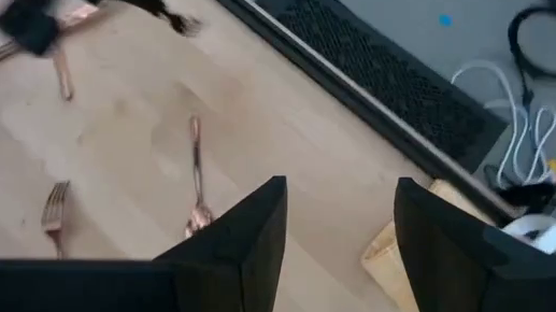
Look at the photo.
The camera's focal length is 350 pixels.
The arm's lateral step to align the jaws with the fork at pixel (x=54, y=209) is 30.7 cm to the left.
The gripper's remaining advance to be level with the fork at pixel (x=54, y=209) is 24.9 cm.
